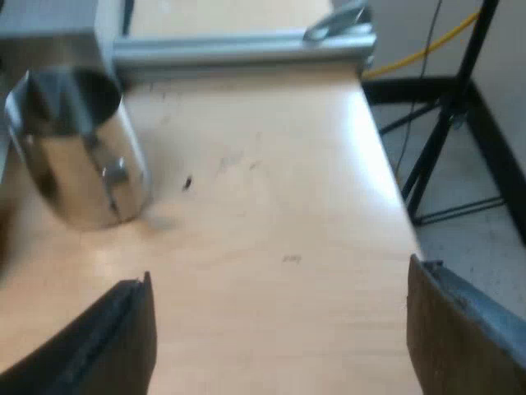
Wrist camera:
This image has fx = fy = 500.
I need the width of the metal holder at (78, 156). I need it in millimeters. Looks like 71 mm.
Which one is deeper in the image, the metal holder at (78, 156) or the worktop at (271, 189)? Looks like the worktop.
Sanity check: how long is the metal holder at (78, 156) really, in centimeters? Approximately 11.2 cm.
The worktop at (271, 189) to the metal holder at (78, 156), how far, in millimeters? Just about 147 mm.
